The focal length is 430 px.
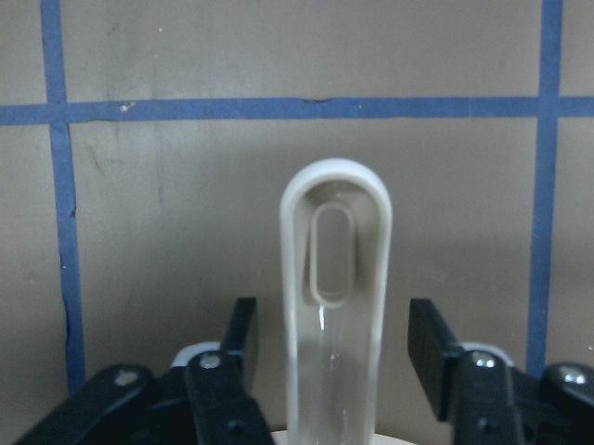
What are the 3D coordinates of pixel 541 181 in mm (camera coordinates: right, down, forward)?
(113, -19, 202)

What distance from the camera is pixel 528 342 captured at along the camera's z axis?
0.206m

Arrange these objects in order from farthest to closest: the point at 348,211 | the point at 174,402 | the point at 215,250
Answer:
the point at 215,250 → the point at 348,211 → the point at 174,402

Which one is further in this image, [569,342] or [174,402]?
[569,342]

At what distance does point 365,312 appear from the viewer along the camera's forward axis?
0.196 meters

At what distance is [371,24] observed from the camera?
0.657 ft

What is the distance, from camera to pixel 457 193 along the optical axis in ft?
0.667

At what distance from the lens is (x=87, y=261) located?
213mm

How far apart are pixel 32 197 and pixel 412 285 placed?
19.1 centimetres

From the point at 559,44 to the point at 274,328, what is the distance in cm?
19.0

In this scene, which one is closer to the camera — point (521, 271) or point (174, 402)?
point (174, 402)

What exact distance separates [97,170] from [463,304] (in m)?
0.189

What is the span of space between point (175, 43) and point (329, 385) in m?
0.177

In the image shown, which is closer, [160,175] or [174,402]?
[174,402]

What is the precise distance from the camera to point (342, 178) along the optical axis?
0.183 meters

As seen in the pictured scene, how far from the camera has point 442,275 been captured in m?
0.206

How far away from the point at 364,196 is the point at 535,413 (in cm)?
10.5

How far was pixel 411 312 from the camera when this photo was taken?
0.145 metres

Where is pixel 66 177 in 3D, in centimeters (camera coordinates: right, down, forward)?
(-11.5, -2.1, 21.0)

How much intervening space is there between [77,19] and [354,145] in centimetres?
14.6

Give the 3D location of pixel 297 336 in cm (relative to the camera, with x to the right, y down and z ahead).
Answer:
(-0.2, 5.2, 19.1)

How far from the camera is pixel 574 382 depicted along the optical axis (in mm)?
98

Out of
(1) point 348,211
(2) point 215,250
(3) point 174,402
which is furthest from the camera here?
(2) point 215,250
